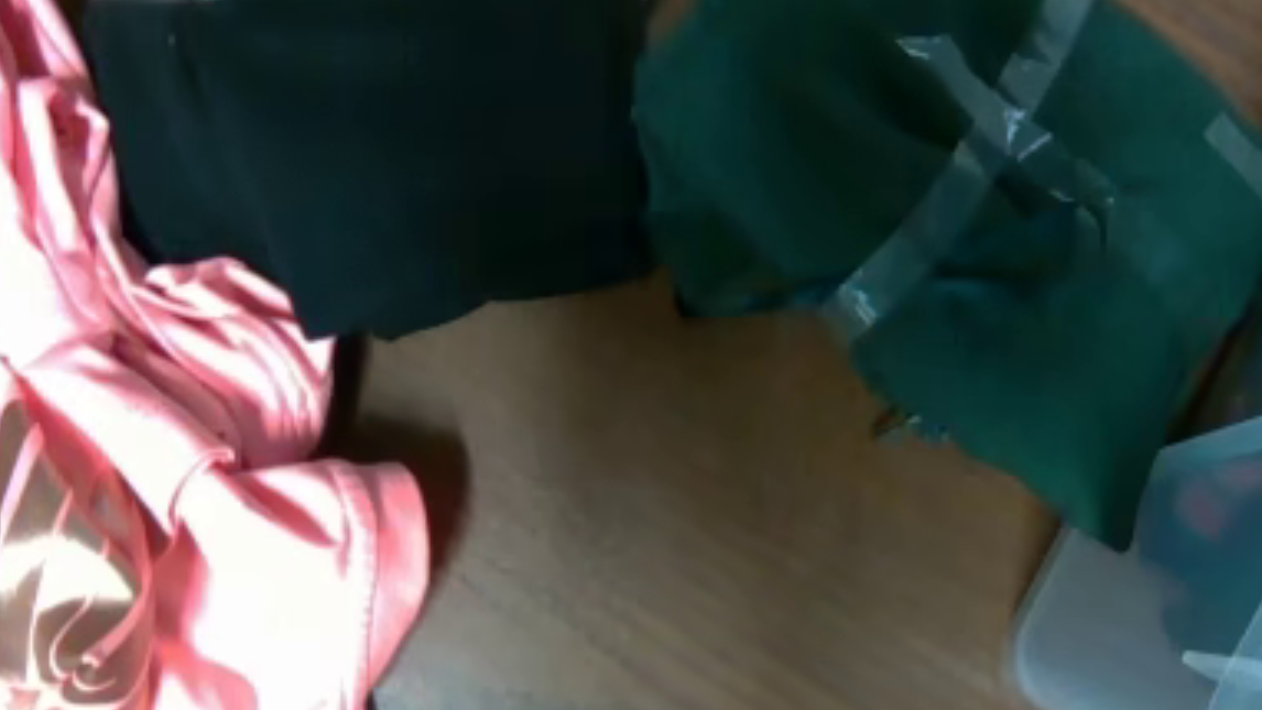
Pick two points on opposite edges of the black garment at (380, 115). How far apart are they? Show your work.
Real size: about 12.4 cm
Edge pixels: (110, 115), (629, 115)
Size in the image = 629 - 110 = 519 px
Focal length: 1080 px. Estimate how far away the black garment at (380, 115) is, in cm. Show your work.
Distance from the camera = focal length * real size / size in the image = 1080 * 12.4 / 519 = 25.8 cm
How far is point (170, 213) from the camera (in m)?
0.258
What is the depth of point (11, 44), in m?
0.253
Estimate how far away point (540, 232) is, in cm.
25.1
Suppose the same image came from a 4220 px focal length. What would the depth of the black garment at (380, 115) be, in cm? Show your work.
Distance from the camera = focal length * real size / size in the image = 4220 * 12.4 / 519 = 100.8 cm
